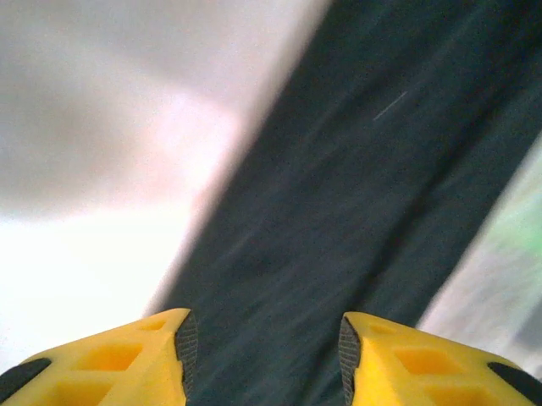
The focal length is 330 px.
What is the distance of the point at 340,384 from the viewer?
266 mm

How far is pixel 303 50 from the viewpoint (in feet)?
0.422

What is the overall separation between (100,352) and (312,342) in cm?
17.3

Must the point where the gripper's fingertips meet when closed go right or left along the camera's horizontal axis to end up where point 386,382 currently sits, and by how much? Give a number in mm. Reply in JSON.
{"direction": "right", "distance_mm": 21}

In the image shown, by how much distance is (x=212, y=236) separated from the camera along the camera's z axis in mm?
142

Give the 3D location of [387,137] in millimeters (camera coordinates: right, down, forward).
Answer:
(64, -36, 175)

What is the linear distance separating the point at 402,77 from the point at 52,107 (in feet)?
0.493

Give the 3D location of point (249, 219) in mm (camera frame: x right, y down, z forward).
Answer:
(-7, 6, 147)

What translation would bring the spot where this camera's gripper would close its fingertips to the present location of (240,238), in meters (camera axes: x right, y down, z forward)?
(-0.012, -0.020, 0.056)

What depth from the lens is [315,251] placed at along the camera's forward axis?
7.10 inches

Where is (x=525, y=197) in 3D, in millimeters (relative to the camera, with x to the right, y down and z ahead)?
(250, -8, 317)

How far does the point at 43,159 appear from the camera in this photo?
3.87 inches

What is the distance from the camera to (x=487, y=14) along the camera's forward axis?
17.9cm

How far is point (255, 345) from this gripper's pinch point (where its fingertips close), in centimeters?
10.4

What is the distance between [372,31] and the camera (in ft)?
0.465

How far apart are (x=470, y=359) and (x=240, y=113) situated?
0.102m

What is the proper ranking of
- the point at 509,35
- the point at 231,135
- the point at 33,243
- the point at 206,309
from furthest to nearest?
1. the point at 509,35
2. the point at 206,309
3. the point at 231,135
4. the point at 33,243

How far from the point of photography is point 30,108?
0.302 feet

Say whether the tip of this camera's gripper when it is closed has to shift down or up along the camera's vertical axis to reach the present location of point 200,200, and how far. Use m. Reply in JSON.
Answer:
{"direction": "up", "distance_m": 0.036}

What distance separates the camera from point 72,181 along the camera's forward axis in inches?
4.14

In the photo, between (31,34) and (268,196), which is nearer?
(31,34)

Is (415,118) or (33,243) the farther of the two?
(415,118)

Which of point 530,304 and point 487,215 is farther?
point 530,304

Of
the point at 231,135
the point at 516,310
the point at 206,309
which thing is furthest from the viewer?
the point at 516,310

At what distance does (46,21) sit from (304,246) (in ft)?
0.447

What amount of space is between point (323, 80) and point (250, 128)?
0.038m

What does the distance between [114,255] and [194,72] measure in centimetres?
7.2
